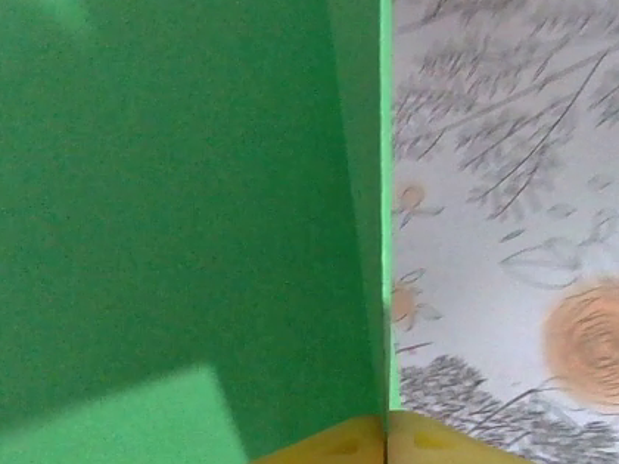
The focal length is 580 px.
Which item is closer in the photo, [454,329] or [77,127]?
[77,127]

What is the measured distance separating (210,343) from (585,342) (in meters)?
0.127

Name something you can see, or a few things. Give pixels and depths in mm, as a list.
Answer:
- green paper [137, 173]: 124 mm

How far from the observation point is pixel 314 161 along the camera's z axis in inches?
5.02

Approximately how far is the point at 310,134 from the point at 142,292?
4.9 cm

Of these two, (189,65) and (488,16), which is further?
(488,16)

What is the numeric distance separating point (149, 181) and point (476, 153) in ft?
0.423

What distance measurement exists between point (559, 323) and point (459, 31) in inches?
4.57

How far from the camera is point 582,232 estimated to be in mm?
185

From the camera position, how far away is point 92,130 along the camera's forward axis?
12.3cm

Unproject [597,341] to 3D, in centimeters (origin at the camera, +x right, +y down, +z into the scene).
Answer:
(9.5, 3.6, 18.0)

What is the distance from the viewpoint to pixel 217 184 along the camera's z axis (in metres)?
0.126

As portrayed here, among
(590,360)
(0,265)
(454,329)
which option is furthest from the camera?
(454,329)

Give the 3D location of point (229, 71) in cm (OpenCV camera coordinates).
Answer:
(-1.7, -3.5, 12.7)

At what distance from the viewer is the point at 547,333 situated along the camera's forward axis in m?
0.189

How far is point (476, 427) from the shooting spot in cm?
20.1

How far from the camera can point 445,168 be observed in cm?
21.6

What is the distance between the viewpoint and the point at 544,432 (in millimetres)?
187
